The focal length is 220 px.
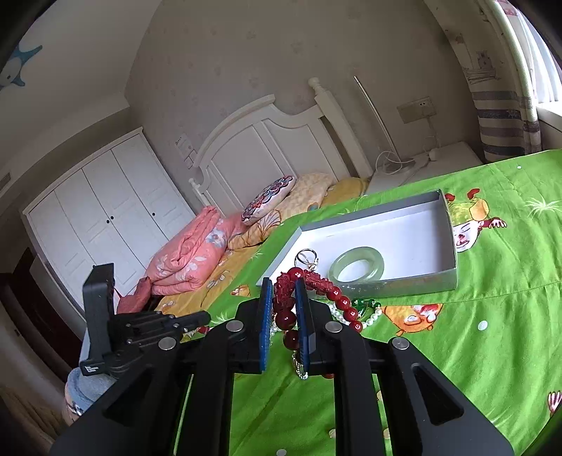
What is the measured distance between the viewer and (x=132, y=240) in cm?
179.0

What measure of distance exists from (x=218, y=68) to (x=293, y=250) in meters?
1.360

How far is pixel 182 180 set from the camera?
2082 mm

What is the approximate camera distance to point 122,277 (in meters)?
1.653

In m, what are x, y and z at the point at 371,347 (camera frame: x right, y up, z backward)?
(0.033, -0.043, -0.067)

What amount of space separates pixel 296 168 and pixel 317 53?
0.689 m

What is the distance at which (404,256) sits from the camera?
247 millimetres

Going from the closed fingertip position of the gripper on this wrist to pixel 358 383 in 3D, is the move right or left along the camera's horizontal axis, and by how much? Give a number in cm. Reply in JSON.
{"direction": "right", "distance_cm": 2.0}

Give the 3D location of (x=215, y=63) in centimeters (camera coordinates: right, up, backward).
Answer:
(-44.8, 111.5, -105.7)

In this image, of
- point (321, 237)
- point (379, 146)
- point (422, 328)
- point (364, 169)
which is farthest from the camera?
point (364, 169)

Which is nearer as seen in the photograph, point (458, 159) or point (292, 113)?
point (458, 159)

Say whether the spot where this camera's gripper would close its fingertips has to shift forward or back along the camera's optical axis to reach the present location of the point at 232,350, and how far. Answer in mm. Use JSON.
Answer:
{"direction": "back", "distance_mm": 62}

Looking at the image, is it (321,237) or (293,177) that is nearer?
(321,237)

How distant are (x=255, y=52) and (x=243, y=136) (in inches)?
22.34

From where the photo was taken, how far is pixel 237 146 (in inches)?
53.98

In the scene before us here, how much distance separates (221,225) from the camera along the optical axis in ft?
4.345

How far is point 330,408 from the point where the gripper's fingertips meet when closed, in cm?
12.8

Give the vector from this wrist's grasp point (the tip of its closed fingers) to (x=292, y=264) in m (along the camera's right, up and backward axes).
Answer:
(0.015, -0.023, -0.267)

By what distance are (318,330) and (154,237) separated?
2318 millimetres

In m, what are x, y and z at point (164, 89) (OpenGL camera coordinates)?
(-1.061, 1.280, -1.412)

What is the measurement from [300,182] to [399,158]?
540mm

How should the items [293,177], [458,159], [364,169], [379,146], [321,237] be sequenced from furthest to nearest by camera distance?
[293,177] → [364,169] → [379,146] → [458,159] → [321,237]

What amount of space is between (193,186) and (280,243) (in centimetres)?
171.9

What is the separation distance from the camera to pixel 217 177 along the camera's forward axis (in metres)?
1.674

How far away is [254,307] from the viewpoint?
3.63 inches

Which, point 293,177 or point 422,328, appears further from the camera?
point 293,177

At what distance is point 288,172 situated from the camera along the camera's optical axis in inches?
51.05
